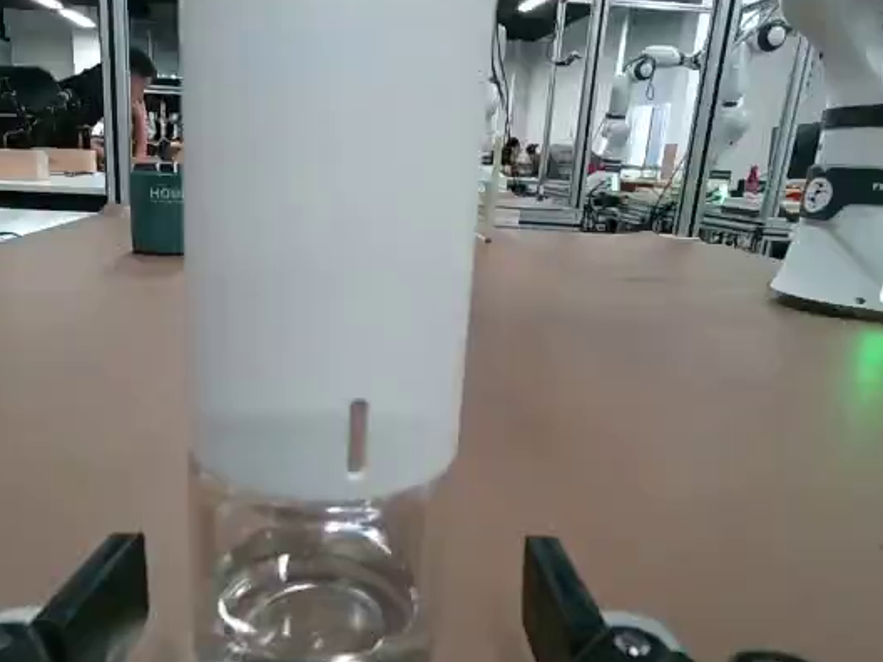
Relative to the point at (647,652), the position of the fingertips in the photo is higher.
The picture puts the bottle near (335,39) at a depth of 0.108 metres.
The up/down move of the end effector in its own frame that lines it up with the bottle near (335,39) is 0.105 metres up.
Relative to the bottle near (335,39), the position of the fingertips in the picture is lower.
